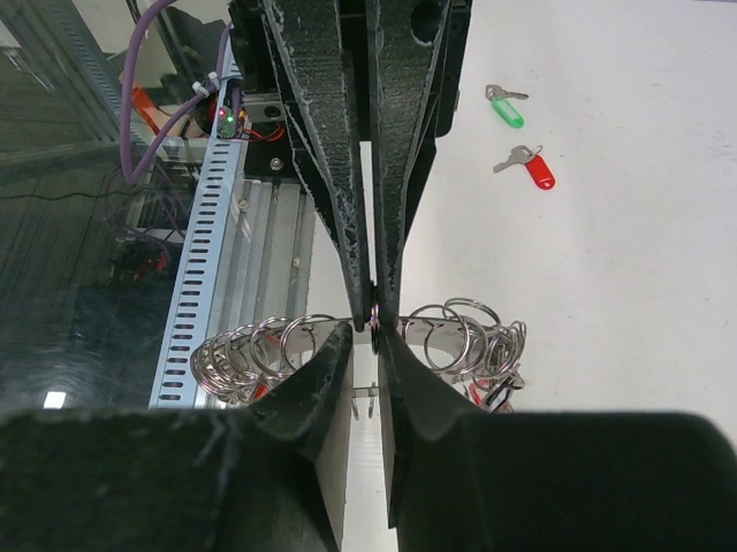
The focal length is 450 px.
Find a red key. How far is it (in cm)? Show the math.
Location: (538, 169)
Endpoints: (532, 159), (549, 189)
Apparent span = sqrt((549 - 532)**2 + (189 - 159)**2) = 34 px
Real span ~ 4.0 cm
Depth = focal length * real span / apparent span = 450 * 4.0 / 34 = 52.9 cm
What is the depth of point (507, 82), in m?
0.55
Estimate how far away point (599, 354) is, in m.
0.42
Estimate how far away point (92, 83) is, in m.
0.88
